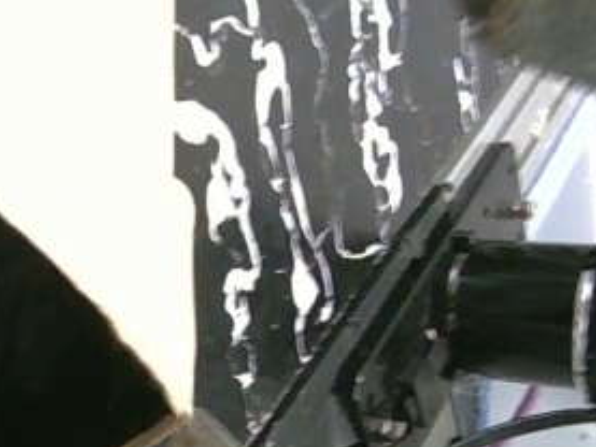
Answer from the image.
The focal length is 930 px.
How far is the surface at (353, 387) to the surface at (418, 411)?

5.2 cm.

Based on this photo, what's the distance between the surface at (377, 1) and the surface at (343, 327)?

12.5 cm.

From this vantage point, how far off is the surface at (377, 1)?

37.9 cm.

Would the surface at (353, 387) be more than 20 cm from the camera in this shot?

Yes.

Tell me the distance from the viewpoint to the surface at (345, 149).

35.9 cm.

